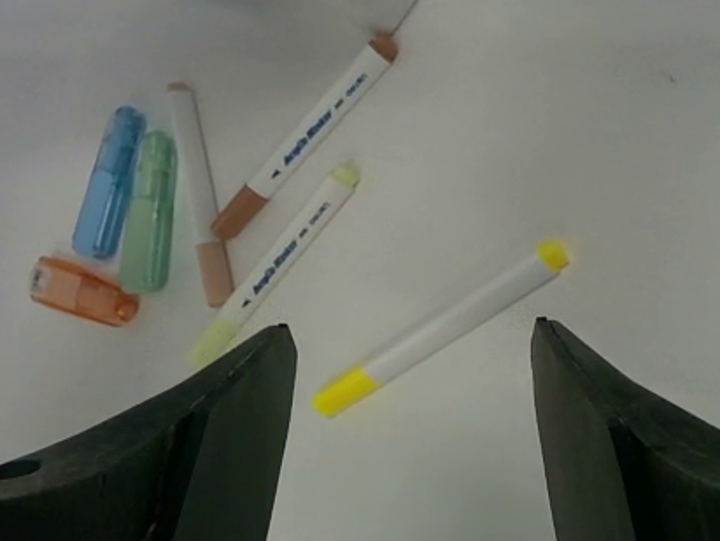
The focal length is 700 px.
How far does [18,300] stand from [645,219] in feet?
1.228

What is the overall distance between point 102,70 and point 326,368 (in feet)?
0.791

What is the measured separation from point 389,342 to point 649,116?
132mm

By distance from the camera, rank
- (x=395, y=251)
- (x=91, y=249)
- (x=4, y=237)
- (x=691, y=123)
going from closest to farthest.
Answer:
(x=691, y=123)
(x=395, y=251)
(x=91, y=249)
(x=4, y=237)

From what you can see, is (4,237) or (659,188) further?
(4,237)

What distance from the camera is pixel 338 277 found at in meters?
0.301

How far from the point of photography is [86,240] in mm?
388

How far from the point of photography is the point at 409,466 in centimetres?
27.2

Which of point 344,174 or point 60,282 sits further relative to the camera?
point 60,282

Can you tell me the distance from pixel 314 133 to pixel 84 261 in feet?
0.568

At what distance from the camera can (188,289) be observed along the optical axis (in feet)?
1.166

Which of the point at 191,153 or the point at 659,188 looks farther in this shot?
the point at 191,153

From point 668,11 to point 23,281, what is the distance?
389 mm

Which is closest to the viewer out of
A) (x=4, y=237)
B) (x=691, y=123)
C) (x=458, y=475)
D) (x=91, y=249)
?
(x=691, y=123)

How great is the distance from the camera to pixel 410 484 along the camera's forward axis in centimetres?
27.1

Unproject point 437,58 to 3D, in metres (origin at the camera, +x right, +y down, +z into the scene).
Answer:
(0.032, -0.088, 0.283)

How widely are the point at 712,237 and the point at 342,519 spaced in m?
0.181

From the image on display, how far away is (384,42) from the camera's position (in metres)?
0.291

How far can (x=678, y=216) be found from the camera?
22.0 cm

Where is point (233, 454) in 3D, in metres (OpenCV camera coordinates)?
(-0.019, 0.028, 0.108)

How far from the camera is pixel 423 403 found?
0.271 metres

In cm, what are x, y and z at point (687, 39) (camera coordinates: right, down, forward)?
(11.2, -7.9, 22.3)

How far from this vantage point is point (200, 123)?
36.3 cm
